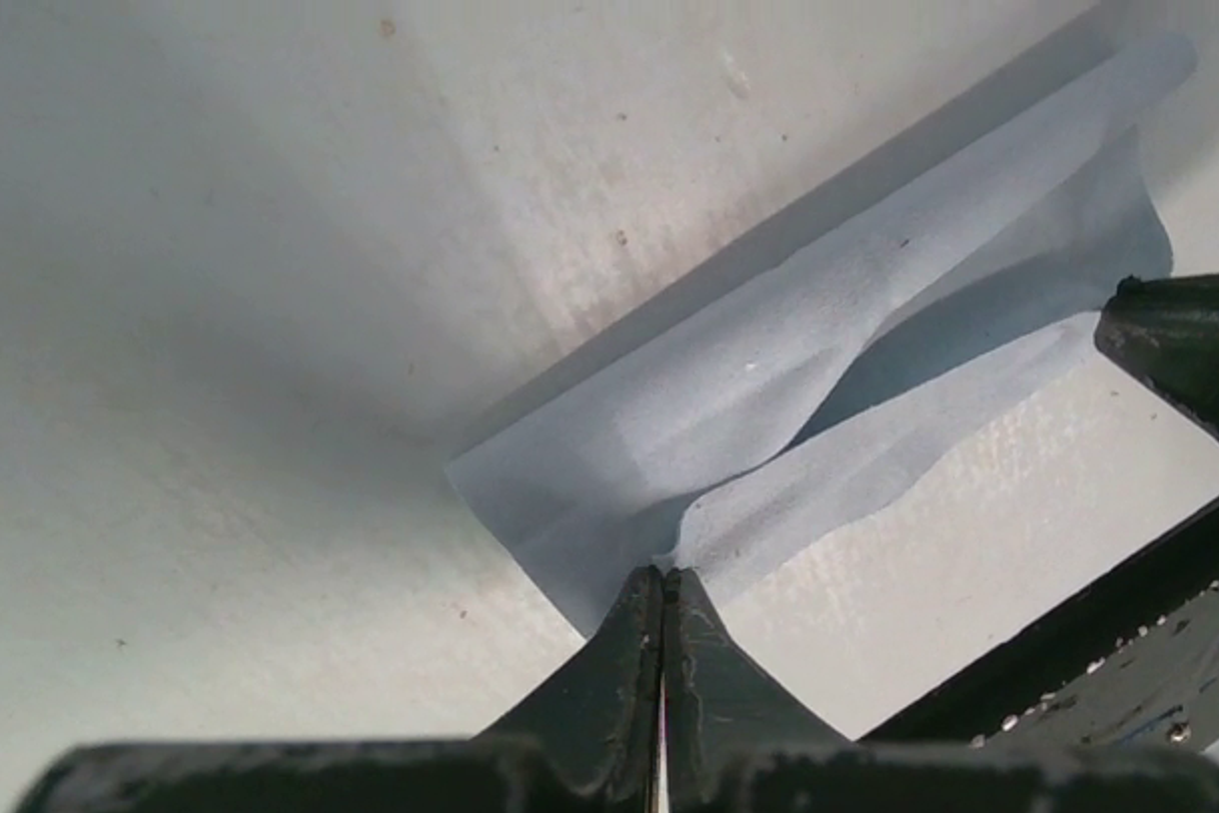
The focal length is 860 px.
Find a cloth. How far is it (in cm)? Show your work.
Position in the image: (753, 431)
Endpoints: (525, 569), (1143, 191)
Size in pixels = sqrt((1143 - 525)**2 + (569 - 191)**2) = 724 px
Actual size ~ 13.6 cm
Depth = focal length * actual size / size in pixels = 860 * 13.6 / 724 = 16.2 cm
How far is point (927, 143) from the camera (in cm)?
13.9
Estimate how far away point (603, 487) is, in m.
0.145
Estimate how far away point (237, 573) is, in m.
0.128
